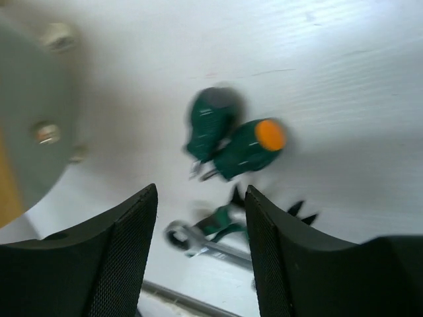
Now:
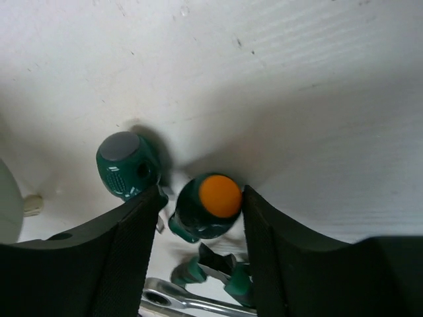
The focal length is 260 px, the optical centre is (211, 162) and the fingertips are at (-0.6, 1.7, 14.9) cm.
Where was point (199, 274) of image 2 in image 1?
[224, 219]
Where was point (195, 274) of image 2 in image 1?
[220, 219]
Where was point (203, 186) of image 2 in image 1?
[258, 126]
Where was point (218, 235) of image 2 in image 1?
[262, 166]
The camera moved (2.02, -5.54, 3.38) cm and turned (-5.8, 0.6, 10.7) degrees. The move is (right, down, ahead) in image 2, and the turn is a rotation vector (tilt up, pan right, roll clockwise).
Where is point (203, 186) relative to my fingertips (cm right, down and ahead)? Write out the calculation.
In image 1: (258, 126)
Lens distortion: small
Corrected for the turn = (258, 126) rotated by (5.8, -0.6, -10.7) degrees = (246, 91)
Shift in y = 91 - 186 = -95 px
Pixels from centre = 91 - 162 = -71 px
Depth = (focal length × move down - pixels from centre × move ahead) / shift = (260 × (-5.54) - (-71) × 3.38) / (-95) = (-1440.4 - (-239.98)) / (-95) = -1200.42 / (-95) = 12.6 cm
Right of the camera = (x - centre x) × depth / focal length = (203 - 211) × 12.6 / 260 = -0.4 cm
Down from the camera = (y - centre y) × depth / focal length = (186 - 162) × 12.6 / 260 = 1.2 cm
From the fingertips = (right, down, depth) - fingertips = (-0.4, 1.2, 12.6) - (-0.6, 1.7, 14.9) = (0.2, -0.5, -2.3) cm
Between the fingers? no
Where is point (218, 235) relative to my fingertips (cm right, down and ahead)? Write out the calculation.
In image 1: (262, 166)
Lens distortion: small
Corrected for the turn = (262, 166) rotated by (5.8, -0.6, -10.7) degrees = (257, 130)
Shift in y = 130 - 235 = -105 px
Pixels from centre = 130 - 162 = -32 px
Depth = (focal length × move down - pixels from centre × move ahead) / shift = (260 × (-5.54) - (-32) × 3.38) / (-105) = (-1440.4 - (-108.16)) / (-105) = -1332.24 / (-105) = 12.7 cm
Right of the camera = (x - centre x) × depth / focal length = (218 - 211) × 12.7 / 260 = 0.3 cm
Down from the camera = (y - centre y) × depth / focal length = (235 - 162) × 12.7 / 260 = 3.6 cm
From the fingertips = (right, down, depth) - fingertips = (0.3, 3.6, 12.7) - (-0.6, 1.7, 14.9) = (0.9, 1.9, -2.2) cm
Between the fingers? maybe
